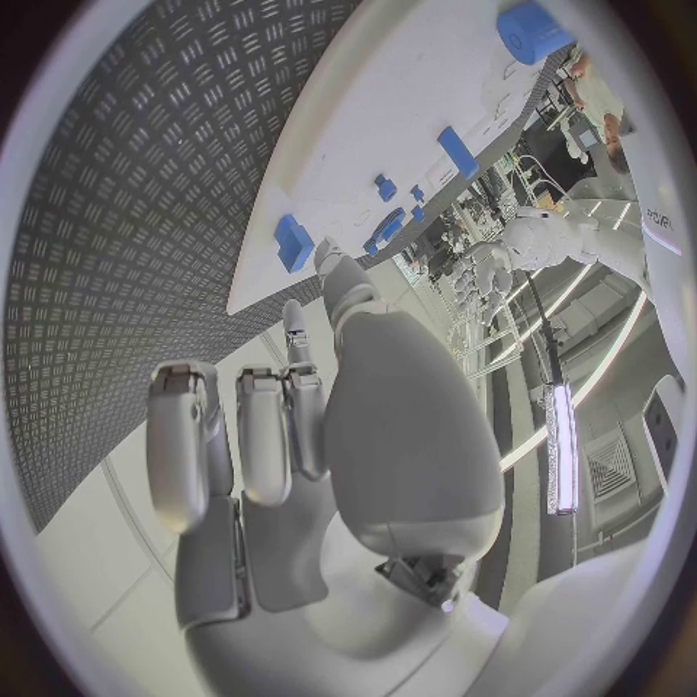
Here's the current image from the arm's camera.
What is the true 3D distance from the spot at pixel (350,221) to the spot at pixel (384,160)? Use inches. 3.5 in
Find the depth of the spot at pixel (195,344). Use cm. 16.4 cm
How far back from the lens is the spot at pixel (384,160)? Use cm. 11.1 cm
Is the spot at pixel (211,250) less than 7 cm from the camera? no
